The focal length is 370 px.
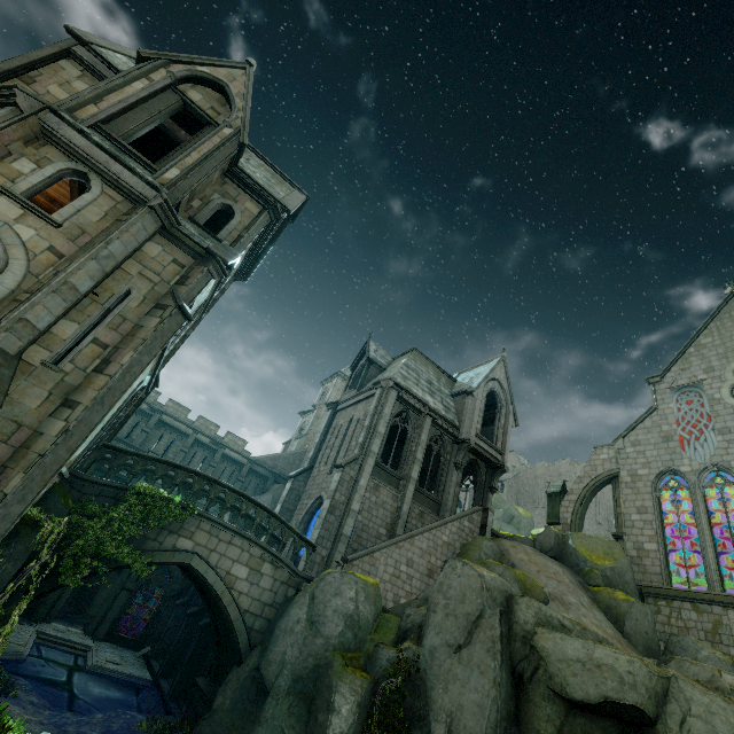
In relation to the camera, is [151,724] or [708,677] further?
[151,724]

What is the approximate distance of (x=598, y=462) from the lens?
26.5 m

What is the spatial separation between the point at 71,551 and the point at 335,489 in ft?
37.4

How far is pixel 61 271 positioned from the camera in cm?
955

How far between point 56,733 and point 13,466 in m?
10.0

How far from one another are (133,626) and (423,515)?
90.4ft

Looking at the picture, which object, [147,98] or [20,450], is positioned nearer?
[20,450]

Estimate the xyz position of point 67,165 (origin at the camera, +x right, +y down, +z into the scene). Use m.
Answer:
(-8.80, -5.91, 10.77)

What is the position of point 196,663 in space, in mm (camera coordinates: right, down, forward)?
(-8034, 13985, 17312)

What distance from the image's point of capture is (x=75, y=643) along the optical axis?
2036 centimetres

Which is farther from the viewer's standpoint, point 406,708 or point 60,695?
point 60,695

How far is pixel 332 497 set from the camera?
19469mm

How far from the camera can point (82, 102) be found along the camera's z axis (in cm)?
1153

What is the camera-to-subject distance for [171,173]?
12.6 meters

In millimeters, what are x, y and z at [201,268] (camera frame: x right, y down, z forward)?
(-5539, -3277, 12266)

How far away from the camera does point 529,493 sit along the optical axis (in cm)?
5688

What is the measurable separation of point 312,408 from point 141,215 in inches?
1637

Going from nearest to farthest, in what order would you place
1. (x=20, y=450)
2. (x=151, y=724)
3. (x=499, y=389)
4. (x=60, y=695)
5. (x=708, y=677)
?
(x=20, y=450), (x=708, y=677), (x=151, y=724), (x=60, y=695), (x=499, y=389)

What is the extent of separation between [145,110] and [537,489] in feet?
202

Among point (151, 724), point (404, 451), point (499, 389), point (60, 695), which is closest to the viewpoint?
point (151, 724)

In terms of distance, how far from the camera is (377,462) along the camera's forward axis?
21.9 metres

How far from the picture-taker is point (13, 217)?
9656 mm

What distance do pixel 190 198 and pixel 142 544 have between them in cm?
1265
